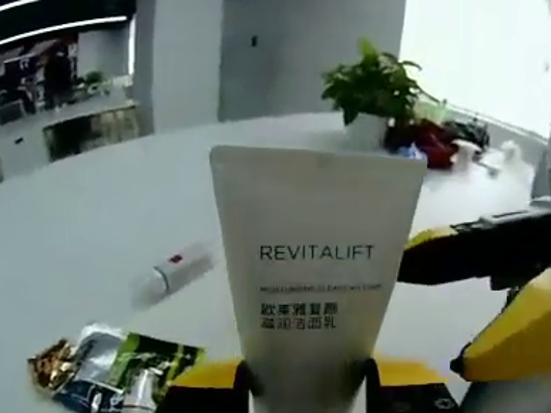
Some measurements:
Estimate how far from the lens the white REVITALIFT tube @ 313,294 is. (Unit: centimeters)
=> It's 8.1 cm away.
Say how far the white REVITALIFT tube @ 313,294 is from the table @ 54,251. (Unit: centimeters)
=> Estimated: 51.5 cm.
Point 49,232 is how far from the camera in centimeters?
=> Looks like 46.0 cm.
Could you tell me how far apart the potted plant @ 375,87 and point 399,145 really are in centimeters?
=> 22.8 cm
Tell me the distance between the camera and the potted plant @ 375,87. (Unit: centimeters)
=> It's 90.3 cm away.
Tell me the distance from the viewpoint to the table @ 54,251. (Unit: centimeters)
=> It's 41.2 cm away.
